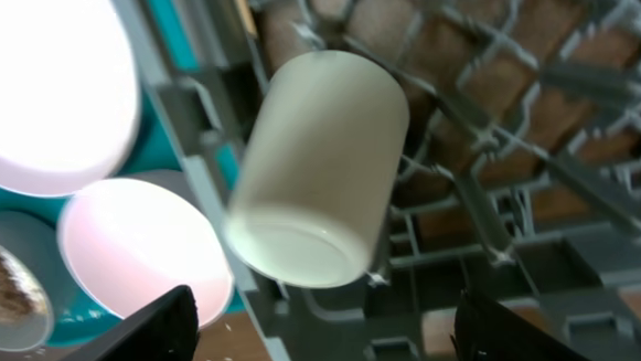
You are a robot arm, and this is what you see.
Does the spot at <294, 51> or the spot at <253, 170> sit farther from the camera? the spot at <294, 51>
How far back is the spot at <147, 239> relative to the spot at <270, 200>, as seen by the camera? 15.1 centimetres
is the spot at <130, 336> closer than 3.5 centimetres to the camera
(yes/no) no
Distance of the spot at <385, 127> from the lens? 15.2 centimetres
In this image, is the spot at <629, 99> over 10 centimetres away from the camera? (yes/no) yes
